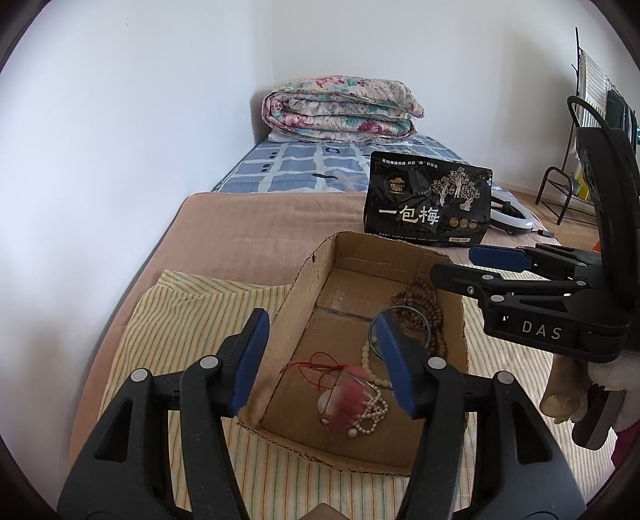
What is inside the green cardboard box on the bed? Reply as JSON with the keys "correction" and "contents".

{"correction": "The cardboard box is brown, not green.", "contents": "beaded strings, a ring-shaped bangle and a red cord"}

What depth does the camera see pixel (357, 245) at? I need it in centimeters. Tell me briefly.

Around 33.0 cm.

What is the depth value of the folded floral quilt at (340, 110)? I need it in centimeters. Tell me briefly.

The folded floral quilt at (340, 110) sits about 96.9 cm away.

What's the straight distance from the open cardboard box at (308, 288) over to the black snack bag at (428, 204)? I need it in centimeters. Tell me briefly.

I get 26.0 cm.

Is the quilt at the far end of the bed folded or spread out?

The quilt is folded up.

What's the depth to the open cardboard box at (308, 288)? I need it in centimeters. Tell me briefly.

Around 28.0 cm.

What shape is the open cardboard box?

Rectangular, with an open top.

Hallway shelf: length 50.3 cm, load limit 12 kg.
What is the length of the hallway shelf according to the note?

The hallway shelf is 50.3 cm long.

